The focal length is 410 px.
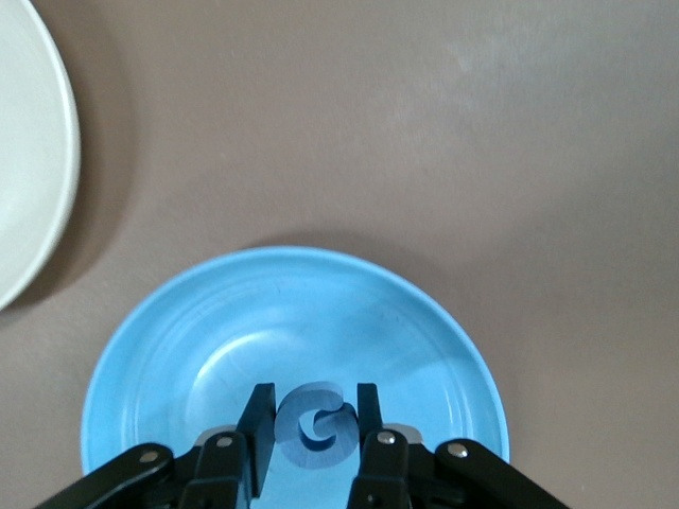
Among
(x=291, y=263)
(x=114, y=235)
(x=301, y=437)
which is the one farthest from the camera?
(x=114, y=235)

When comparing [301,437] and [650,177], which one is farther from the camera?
[650,177]

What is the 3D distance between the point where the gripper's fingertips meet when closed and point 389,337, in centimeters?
5.3

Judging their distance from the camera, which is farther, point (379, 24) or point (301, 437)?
point (379, 24)

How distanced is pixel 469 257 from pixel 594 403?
0.328ft

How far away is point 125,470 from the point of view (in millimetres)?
102

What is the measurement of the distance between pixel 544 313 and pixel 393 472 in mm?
138

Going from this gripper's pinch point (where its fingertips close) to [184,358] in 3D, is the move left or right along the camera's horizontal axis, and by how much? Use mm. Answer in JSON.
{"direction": "left", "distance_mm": 68}

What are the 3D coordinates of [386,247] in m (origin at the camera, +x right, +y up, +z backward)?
(0.022, 0.004, -0.202)

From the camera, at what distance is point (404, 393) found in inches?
7.99

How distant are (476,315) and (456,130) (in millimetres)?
90

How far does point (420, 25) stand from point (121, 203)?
6.64 inches

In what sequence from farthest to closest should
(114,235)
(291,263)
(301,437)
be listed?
(114,235), (291,263), (301,437)

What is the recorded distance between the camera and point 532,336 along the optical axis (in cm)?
20.4

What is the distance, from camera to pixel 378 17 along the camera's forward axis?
7.46 inches

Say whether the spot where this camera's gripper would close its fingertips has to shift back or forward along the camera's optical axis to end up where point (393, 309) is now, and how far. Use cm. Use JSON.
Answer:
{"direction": "forward", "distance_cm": 3.0}

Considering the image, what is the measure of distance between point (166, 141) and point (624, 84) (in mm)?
218

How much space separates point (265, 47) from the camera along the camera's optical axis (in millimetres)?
193

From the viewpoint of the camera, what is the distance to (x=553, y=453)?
211mm

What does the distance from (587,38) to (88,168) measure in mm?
246

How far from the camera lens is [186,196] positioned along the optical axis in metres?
0.204

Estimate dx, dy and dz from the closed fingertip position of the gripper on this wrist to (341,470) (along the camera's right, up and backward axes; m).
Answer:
(0.010, -0.048, -0.042)

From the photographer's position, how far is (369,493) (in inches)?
3.41

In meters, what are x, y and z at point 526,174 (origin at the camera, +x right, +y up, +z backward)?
(0.088, 0.039, -0.195)

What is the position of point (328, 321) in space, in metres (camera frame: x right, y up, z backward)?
(-0.007, -0.032, -0.199)

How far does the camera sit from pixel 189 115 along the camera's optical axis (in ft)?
0.652
